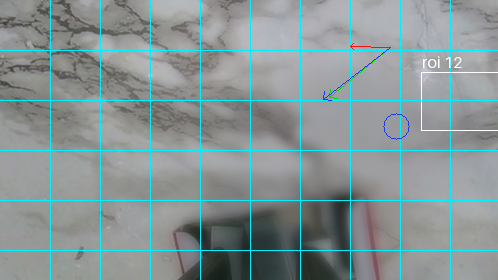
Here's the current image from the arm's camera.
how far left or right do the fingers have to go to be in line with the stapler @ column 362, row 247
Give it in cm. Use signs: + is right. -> 3.7
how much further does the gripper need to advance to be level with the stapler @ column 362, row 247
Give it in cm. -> 1.4
